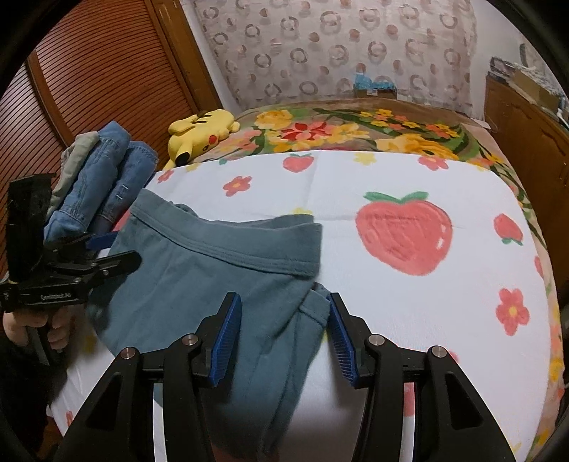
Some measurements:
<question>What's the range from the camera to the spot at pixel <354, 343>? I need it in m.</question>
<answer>0.078</answer>
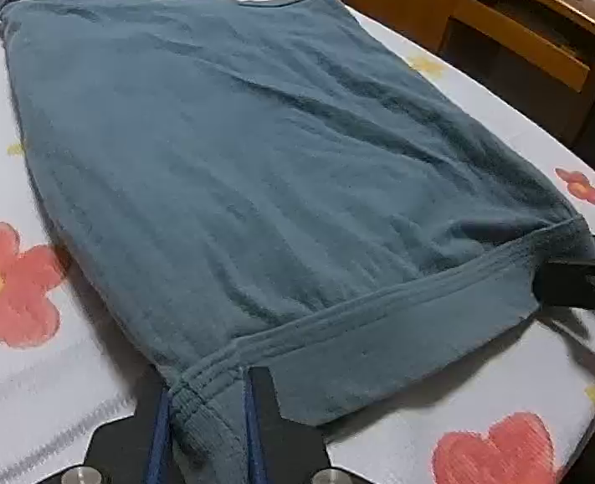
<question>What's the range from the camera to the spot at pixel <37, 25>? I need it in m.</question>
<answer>0.231</answer>
